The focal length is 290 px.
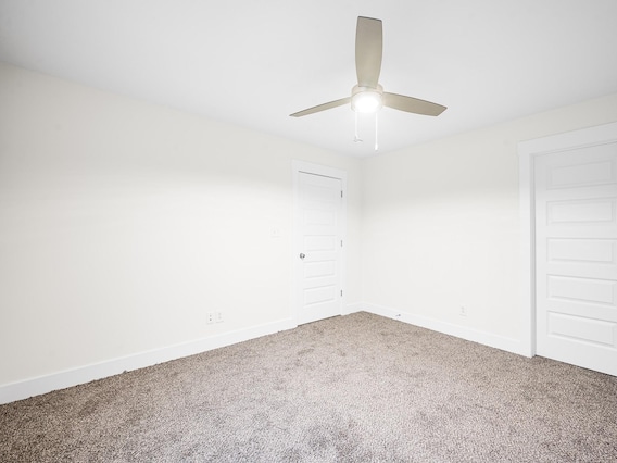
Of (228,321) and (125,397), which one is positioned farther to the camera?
(228,321)

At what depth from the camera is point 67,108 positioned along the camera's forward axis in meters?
2.42

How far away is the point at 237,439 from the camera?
176cm

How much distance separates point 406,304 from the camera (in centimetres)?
400

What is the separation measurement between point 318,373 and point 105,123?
9.30ft

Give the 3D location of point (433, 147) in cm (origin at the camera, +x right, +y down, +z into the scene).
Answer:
(163, -108, 370)

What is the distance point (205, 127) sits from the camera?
3118mm

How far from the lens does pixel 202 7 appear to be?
1601mm

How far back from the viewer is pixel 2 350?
2.18 meters

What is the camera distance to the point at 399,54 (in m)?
1.93

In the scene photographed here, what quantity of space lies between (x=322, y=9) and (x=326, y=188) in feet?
8.84

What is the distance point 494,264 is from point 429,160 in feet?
4.95

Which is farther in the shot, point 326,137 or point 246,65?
point 326,137

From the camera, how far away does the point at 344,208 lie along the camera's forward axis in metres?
4.41

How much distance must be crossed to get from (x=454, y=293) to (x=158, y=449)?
127 inches

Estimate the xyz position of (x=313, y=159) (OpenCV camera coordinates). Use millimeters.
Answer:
(80, -996, 4032)

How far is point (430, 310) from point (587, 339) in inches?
59.1

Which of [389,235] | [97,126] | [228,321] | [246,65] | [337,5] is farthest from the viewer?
[389,235]

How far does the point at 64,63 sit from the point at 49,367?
89.4 inches

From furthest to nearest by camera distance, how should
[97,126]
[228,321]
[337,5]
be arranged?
[228,321]
[97,126]
[337,5]

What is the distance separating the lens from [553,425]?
1807 millimetres

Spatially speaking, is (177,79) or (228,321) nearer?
(177,79)

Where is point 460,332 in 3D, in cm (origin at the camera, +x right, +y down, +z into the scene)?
(180, 119, 338)
